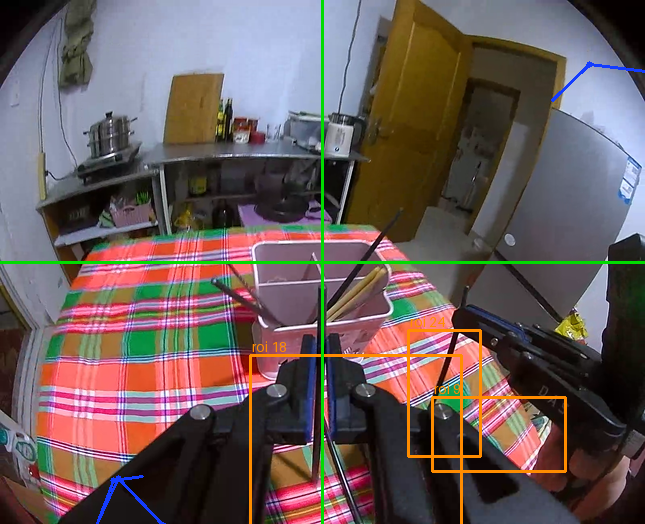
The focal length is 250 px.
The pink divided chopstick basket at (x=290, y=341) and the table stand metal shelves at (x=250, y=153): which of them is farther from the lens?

the table stand metal shelves

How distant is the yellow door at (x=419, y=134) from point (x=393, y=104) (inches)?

12.8 inches

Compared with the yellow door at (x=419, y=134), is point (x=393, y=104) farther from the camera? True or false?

false

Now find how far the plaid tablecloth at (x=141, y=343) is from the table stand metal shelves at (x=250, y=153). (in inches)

40.3 inches

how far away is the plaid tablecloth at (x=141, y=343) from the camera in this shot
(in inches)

10.6 inches

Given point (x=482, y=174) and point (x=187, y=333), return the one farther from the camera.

point (x=482, y=174)

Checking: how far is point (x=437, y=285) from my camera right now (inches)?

67.1 inches

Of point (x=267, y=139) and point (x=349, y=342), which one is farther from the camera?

point (x=267, y=139)

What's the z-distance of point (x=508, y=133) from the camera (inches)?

69.1 inches

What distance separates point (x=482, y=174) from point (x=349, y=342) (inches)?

163.5 inches

